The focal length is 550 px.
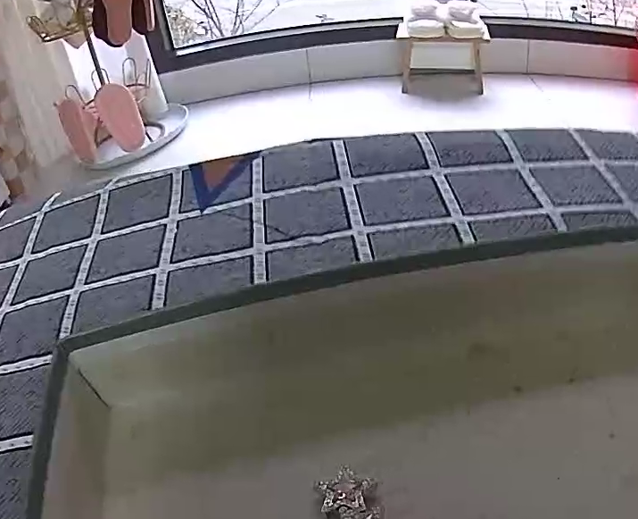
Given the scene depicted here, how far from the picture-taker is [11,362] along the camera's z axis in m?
0.212

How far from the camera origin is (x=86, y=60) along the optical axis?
1.580 m

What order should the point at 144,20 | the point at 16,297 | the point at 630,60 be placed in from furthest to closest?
the point at 630,60 > the point at 144,20 > the point at 16,297

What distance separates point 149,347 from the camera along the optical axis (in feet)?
0.543

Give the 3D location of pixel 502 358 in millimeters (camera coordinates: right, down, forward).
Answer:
(59, 31, 168)

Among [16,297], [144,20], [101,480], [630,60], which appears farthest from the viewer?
[630,60]

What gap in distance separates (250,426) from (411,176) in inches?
5.97

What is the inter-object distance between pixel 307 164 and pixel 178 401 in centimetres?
15.2

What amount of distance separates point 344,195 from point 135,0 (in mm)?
1426

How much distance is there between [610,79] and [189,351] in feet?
6.593

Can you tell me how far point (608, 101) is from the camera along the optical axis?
1577mm

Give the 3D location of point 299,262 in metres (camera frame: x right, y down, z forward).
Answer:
(-0.008, 0.001, 0.228)

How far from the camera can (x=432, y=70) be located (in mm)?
1681

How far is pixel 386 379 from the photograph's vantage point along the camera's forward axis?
168mm

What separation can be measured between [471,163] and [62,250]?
0.695 ft

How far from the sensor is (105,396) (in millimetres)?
169

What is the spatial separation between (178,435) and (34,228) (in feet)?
0.628

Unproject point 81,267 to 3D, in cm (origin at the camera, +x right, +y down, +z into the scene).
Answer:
(-11.5, -0.2, 25.2)

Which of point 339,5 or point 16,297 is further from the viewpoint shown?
point 339,5

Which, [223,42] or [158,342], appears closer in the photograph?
[158,342]

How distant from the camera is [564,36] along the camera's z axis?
5.440 feet

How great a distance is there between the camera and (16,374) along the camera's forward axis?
0.205m

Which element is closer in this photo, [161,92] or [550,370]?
[550,370]
